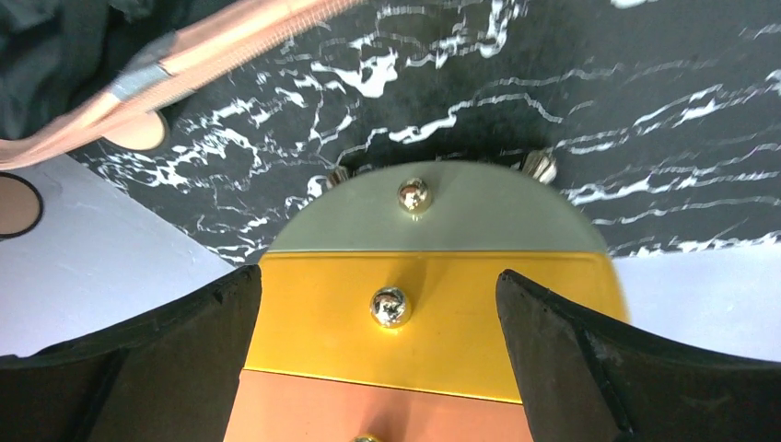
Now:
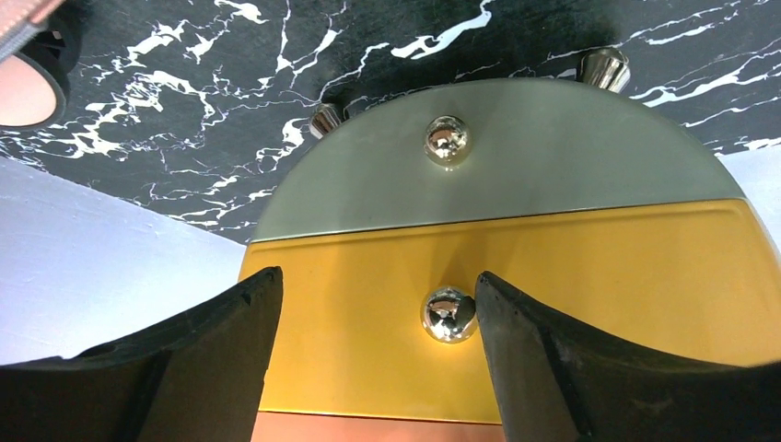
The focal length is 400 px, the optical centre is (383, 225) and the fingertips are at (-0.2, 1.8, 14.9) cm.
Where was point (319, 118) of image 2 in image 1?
[332, 174]
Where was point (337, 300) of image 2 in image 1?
[315, 296]
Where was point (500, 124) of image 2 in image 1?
[455, 190]
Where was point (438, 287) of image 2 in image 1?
[385, 287]
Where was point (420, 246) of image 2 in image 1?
[382, 264]
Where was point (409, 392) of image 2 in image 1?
[352, 362]
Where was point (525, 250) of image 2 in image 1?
[454, 272]
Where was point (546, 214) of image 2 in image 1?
[474, 250]
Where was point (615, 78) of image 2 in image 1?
[545, 172]
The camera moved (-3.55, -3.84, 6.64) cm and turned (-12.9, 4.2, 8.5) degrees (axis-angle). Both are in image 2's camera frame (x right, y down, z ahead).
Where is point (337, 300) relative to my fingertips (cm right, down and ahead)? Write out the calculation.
Match in image 1: (315, 296)
Lens distortion: small
Without the rotation = (315, 296) rotated by (12.9, -4.2, -8.5) degrees = (290, 217)
Parallax in y = 217 - 300 = -83 px
Pixels from centre = 217 - 225 = -8 px
Depth = (focal length × move down - pixels from centre × move ahead) / parallax = (400 × (-3.84) - (-8) × 6.64) / (-83) = (-1536 - (-53.12)) / (-83) = -1482.88 / (-83) = 17.9 cm
Right of the camera = (x - centre x) × depth / focal length = (337 - 383) × 17.9 / 400 = -2.1 cm
Down from the camera = (y - centre y) × depth / focal length = (300 - 225) × 17.9 / 400 = 3.4 cm
From the fingertips = (right, down, depth) - fingertips = (-2.1, 3.4, 17.9) - (-0.2, 1.8, 14.9) = (-1.9, 1.6, 3.0) cm
Would the fingertips close on that exact spot? no
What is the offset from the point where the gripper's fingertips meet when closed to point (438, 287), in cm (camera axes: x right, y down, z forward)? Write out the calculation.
Match in image 1: (385, 287)
Lens distortion: small
Without the rotation = (385, 287) rotated by (12.9, -4.2, -8.5) degrees = (358, 198)
Parallax in y = 198 - 287 = -89 px
Pixels from centre = 198 - 225 = -27 px
Depth = (focal length × move down - pixels from centre × move ahead) / parallax = (400 × (-3.84) - (-27) × 6.64) / (-89) = (-1536 - (-179.28)) / (-89) = -1356.72 / (-89) = 15.2 cm
Right of the camera = (x - centre x) × depth / focal length = (438 - 383) × 15.2 / 400 = 2.1 cm
Down from the camera = (y - centre y) × depth / focal length = (287 - 225) × 15.2 / 400 = 2.4 cm
From the fingertips = (right, down, depth) - fingertips = (2.1, 2.4, 15.2) - (-0.2, 1.8, 14.9) = (2.3, 0.6, 0.3) cm
Would the fingertips close on that exact spot? maybe
